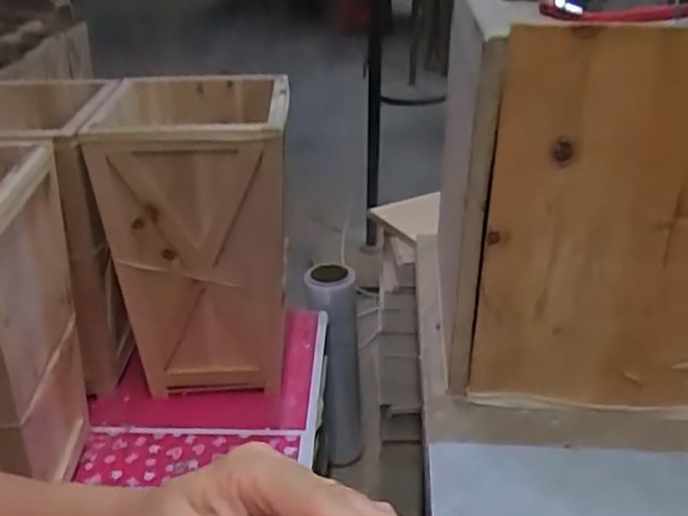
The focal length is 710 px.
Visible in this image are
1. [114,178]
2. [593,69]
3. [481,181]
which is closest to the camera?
[593,69]

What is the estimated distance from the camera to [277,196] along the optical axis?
92.1 cm

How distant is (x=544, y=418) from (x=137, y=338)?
0.601m

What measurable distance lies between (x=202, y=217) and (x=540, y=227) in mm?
474

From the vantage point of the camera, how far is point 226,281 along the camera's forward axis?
99.1 cm

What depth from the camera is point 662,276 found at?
62.1 cm

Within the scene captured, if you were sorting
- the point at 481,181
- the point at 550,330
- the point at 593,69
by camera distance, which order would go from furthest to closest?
the point at 550,330 > the point at 481,181 > the point at 593,69

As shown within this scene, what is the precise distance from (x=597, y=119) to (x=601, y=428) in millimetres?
326

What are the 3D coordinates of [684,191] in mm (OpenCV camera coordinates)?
(279, -55, 580)

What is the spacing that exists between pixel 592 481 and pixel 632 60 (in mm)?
346

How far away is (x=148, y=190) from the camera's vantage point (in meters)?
0.924

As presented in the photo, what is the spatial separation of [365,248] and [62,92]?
3.872ft

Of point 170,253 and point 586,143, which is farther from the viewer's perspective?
point 170,253

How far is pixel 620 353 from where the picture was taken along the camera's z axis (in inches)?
26.41

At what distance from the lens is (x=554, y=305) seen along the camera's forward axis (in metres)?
0.653

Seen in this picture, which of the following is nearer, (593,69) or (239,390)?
(593,69)

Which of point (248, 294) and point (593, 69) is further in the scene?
point (248, 294)

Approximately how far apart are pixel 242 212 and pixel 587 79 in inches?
19.82

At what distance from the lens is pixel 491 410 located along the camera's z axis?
721mm

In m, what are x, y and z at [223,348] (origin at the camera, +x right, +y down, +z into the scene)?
(-0.181, 0.136, 1.065)

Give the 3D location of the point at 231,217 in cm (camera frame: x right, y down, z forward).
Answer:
(-14.8, -5.3, 92.9)

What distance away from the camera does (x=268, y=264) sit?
97.9 centimetres

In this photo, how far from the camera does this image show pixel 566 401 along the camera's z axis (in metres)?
0.711
